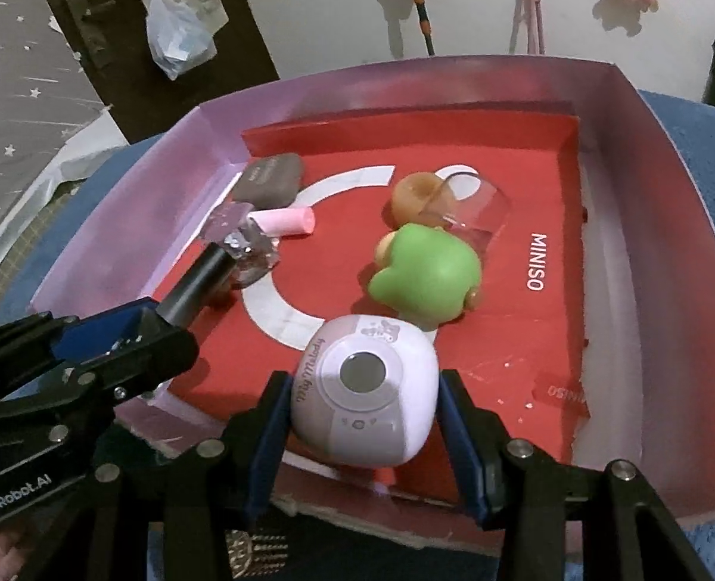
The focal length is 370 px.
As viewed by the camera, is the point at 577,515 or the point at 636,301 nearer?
the point at 577,515

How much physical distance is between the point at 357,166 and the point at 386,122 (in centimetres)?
3.8

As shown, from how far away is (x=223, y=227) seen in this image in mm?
223

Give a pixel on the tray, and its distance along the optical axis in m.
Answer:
(534,343), 0.139 m

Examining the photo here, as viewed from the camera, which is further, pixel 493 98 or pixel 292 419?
pixel 493 98

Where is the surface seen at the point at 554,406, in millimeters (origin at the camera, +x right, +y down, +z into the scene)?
(75, 44, 120)

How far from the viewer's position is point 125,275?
227 millimetres

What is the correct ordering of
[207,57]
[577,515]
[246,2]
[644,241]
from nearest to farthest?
[577,515]
[644,241]
[207,57]
[246,2]

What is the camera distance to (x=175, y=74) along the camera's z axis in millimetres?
823

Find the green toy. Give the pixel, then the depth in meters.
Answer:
[425,275], 0.139 meters

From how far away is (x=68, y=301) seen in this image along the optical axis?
18.5 cm

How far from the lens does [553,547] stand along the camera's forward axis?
4.6 cm

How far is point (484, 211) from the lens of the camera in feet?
0.593

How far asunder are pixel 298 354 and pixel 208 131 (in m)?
0.226

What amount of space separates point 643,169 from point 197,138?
0.317m

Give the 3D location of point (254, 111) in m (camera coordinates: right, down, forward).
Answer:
(-0.083, -0.142, 0.258)

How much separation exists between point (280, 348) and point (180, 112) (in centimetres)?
109.4

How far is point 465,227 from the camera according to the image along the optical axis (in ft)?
0.555

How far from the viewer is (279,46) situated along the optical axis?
1274 mm
